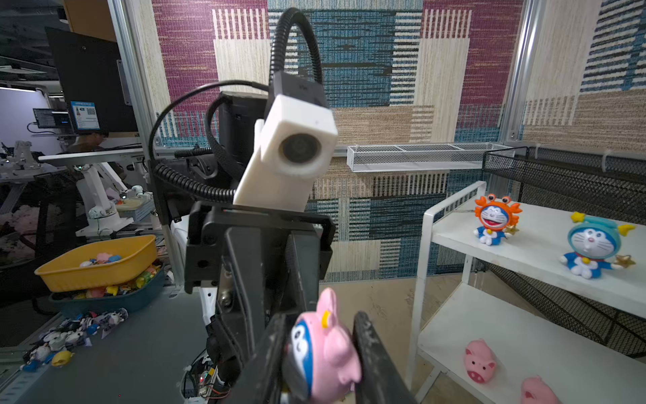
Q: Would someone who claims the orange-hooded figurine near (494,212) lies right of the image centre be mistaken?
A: no
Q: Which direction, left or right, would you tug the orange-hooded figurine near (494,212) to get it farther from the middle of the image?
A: right
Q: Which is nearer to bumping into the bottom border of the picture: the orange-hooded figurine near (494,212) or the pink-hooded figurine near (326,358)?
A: the pink-hooded figurine
